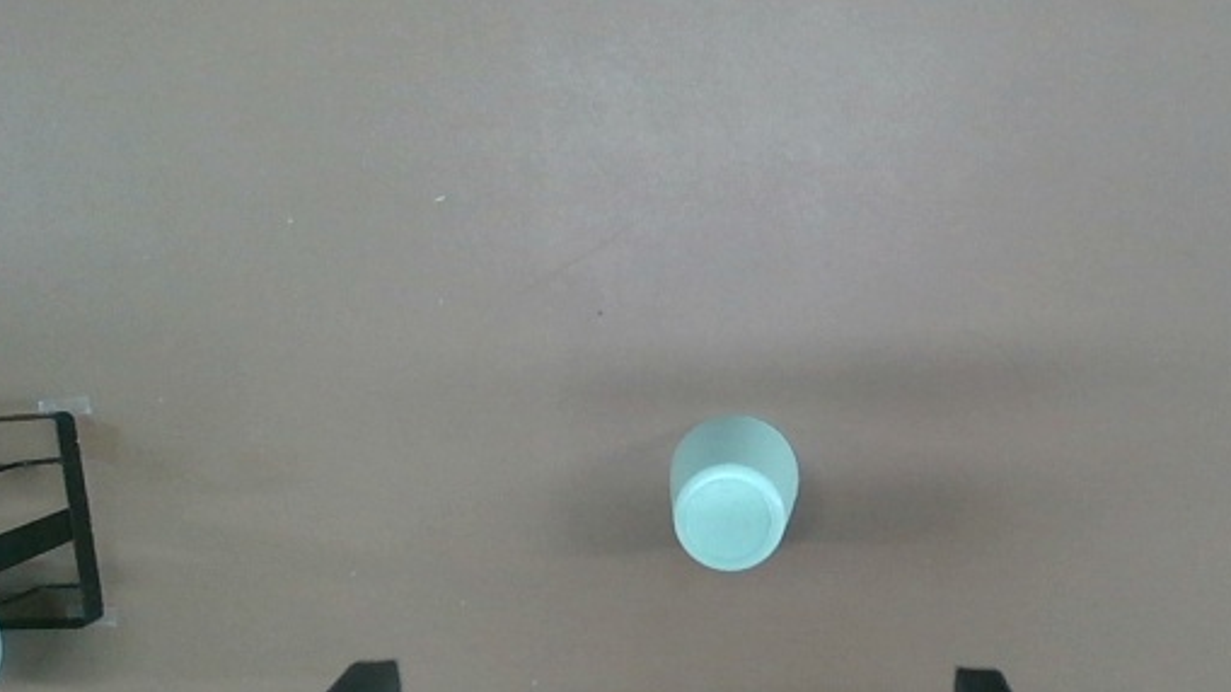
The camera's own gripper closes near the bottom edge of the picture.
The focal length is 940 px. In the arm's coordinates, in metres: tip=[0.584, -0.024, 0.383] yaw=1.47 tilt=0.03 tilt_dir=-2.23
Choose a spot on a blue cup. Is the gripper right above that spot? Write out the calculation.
Blue cup: pixel (734, 477)
Going straight down, the gripper lands at: (740, 385)
Error right in the picture ≈ -0.003 m
Error up in the picture ≈ -0.034 m
Picture right, in the arm's axes = (cos(yaw), sin(yaw)) = (cos(1.47), sin(1.47)) = (0.101, 0.995)
Picture up, in the arm's axes = (-sin(yaw), cos(yaw)) = (-0.995, 0.101)
Move = error right · picture right + error up · picture up = -0.003 · (0.101, 0.995) + (-0.034) · (-0.995, 0.101) = (0.034, -0.006) m
New position = tip + move = (0.584, -0.024) + (0.034, -0.006) = (0.618, -0.030) m
Length of the move = √(0.034² + (-0.006)²) = 0.035 m
Lined up (within 0.02 m)? 0.035 ≥ 0.02, so no
